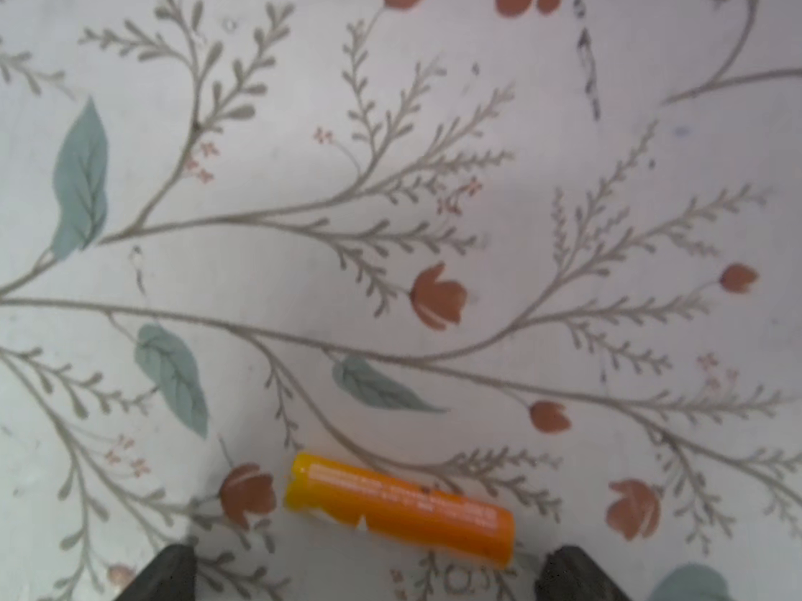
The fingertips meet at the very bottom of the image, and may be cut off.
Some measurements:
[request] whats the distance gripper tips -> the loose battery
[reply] ~0.5 in
